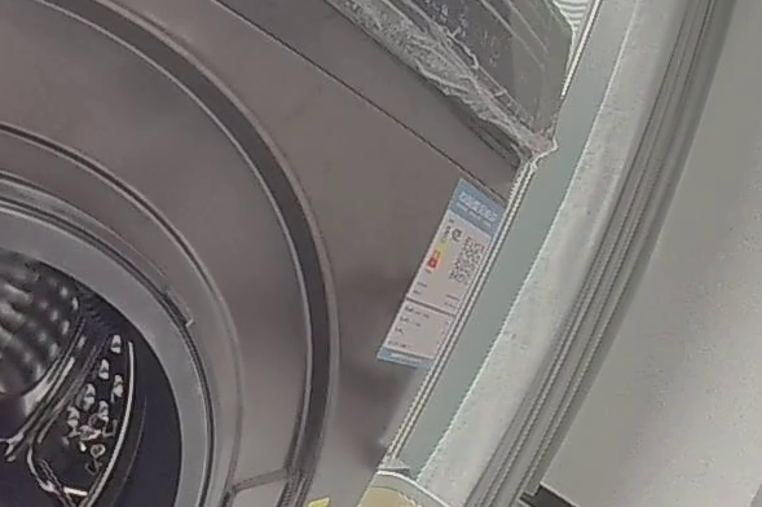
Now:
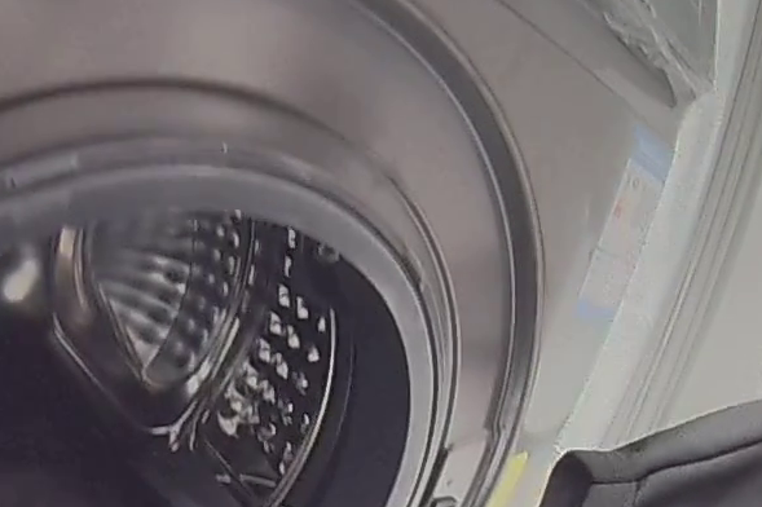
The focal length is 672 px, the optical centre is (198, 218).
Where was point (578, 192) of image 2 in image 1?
[382, 241]
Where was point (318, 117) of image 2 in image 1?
[75, 149]
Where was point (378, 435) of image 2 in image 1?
[165, 466]
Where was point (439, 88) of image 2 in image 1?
[210, 128]
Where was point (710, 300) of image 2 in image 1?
[598, 349]
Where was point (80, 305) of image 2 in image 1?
out of view
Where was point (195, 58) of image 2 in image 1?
out of view
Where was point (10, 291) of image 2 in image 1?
out of view
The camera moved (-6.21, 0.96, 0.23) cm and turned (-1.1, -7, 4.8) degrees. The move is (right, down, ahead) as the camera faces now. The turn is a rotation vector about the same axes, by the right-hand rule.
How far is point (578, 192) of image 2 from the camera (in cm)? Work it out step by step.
Match in image 1: (382, 241)
Lens distortion: too large to triangulate
Depth: about 31.6 cm
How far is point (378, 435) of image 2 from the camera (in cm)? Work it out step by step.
Match in image 1: (165, 466)
Lens distortion: too large to triangulate
Depth: about 33.1 cm
